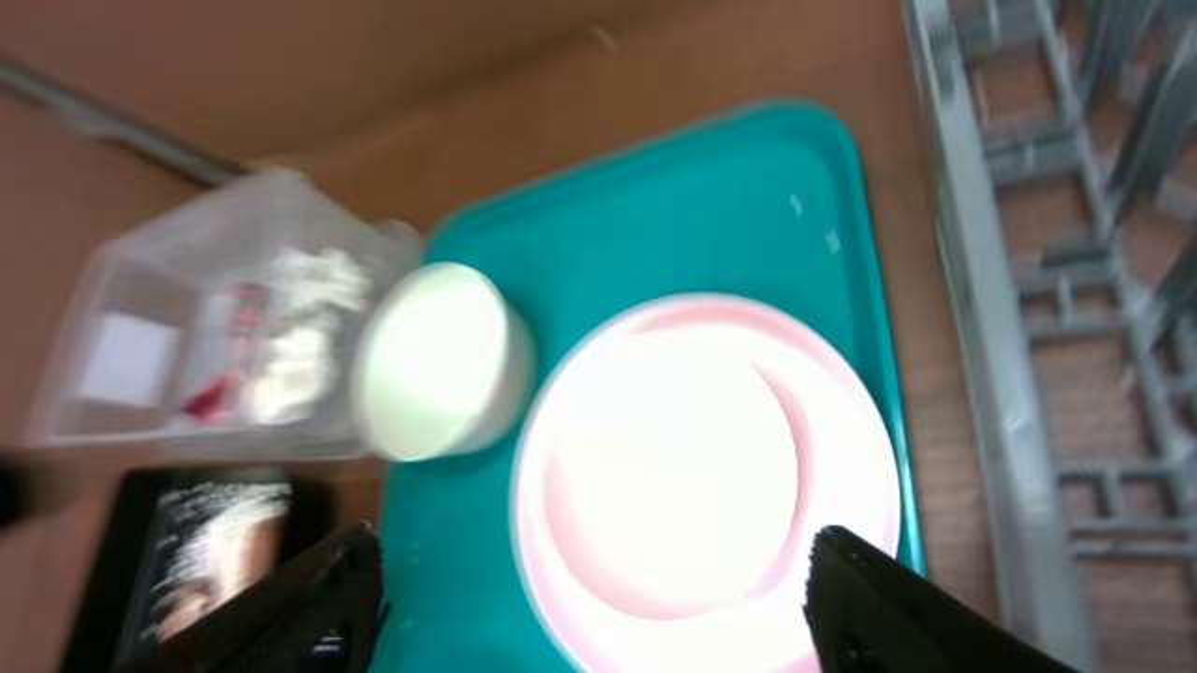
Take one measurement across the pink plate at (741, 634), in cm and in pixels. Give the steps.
Actual size ≈ 18.4 cm
Opposite edges: (515, 483), (896, 483)
Size in pixels = 896 − 515 = 381 px
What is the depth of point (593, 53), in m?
0.432
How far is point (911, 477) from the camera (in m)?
0.241
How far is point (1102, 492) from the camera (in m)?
0.207
